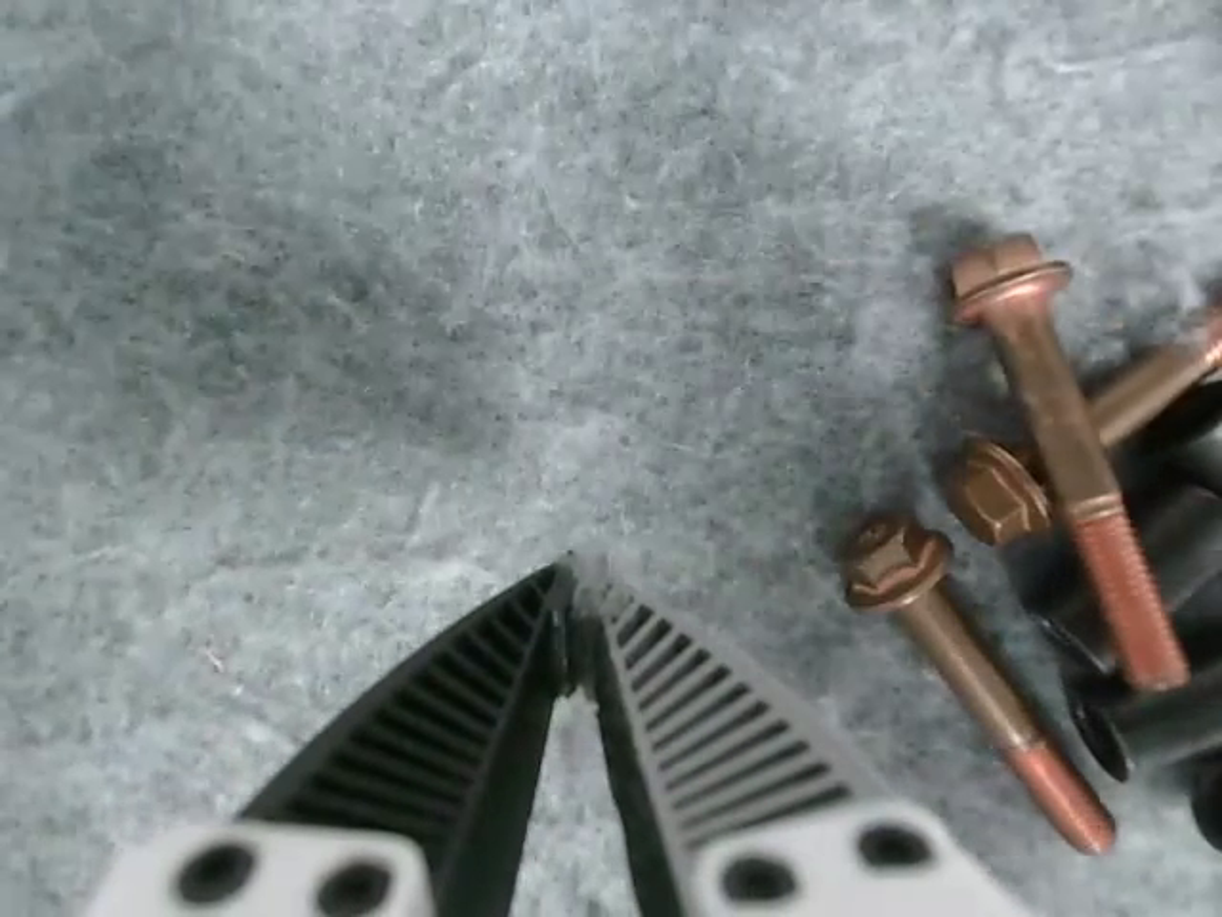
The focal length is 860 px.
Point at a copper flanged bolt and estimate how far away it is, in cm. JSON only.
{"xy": [1007, 285], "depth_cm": 14.1}
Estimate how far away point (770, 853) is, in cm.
7.4
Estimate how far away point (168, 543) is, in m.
0.161
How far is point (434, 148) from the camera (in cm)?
15.5
